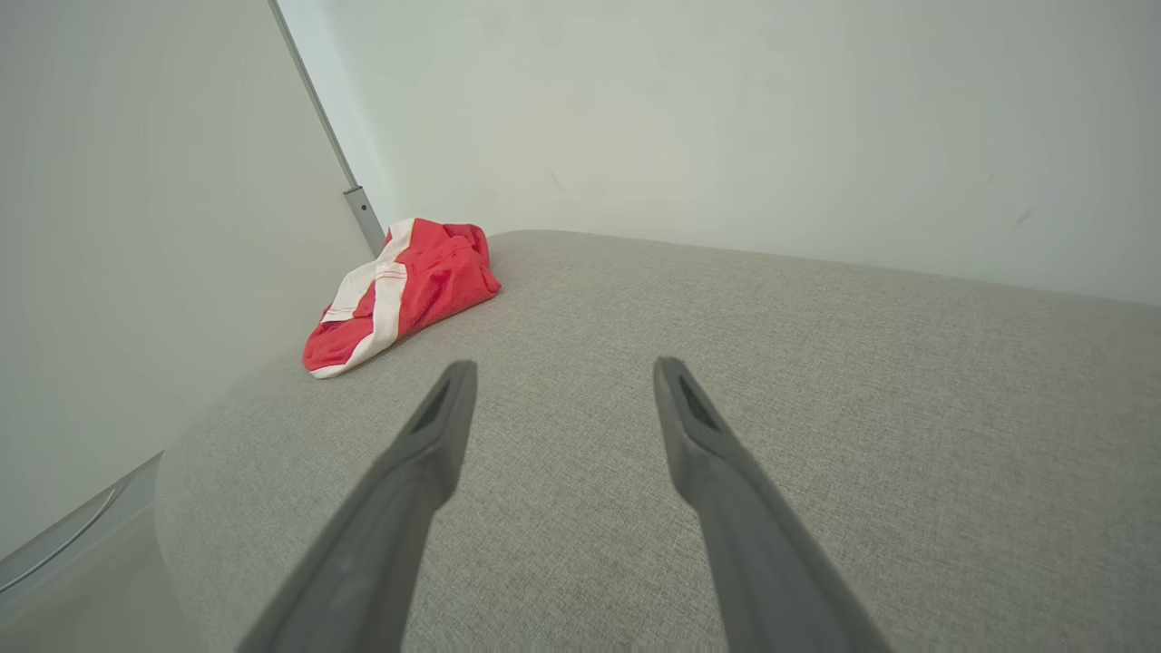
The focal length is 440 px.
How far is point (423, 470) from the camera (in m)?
0.08
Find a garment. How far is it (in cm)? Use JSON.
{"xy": [398, 287], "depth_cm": 43.5}
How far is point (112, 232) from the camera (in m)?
0.73
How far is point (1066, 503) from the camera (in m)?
0.16
